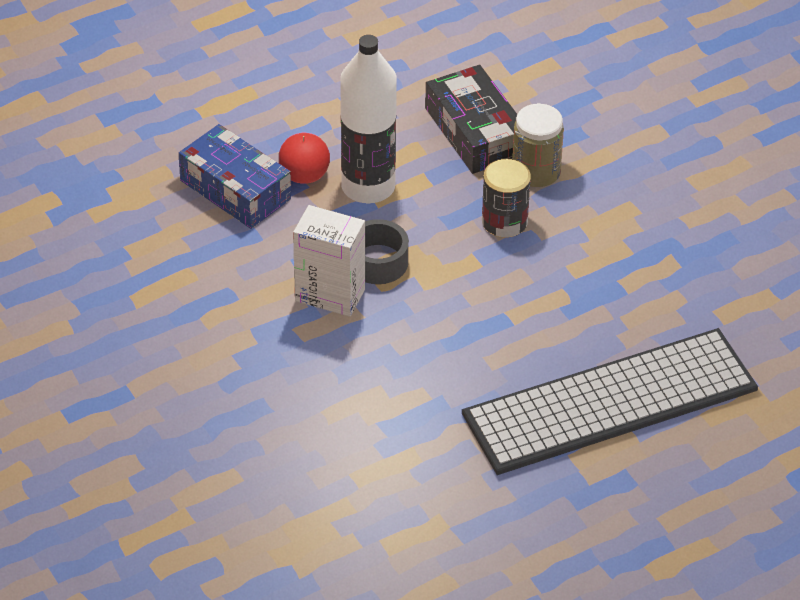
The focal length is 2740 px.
How distant is the box at [235, 176] from the jar at [539, 143]? 0.49 metres
distance the spot at pixel [418, 319] and the spot at pixel [209, 166] 0.43 metres
What distance separates the spot at pixel [684, 286] from the spot at pixel [159, 120]? 0.92 metres
